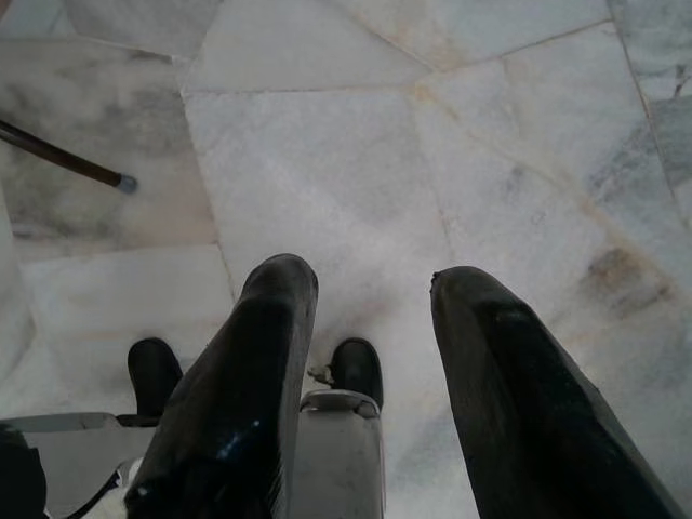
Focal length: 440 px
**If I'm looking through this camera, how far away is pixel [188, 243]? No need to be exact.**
66 centimeters.

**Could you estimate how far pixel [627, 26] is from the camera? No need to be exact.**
65 centimeters.

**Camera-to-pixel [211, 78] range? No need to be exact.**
65 centimeters.

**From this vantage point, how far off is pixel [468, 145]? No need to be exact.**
65 centimeters.

